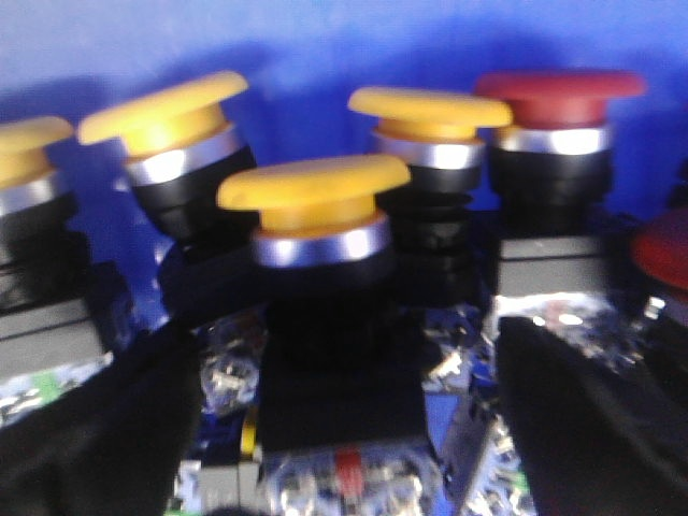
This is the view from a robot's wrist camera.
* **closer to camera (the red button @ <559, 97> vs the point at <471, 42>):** the red button @ <559, 97>
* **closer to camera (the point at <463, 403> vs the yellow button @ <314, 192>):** the yellow button @ <314, 192>
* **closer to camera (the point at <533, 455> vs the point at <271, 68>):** the point at <533, 455>
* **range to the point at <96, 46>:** 12.9 centimetres
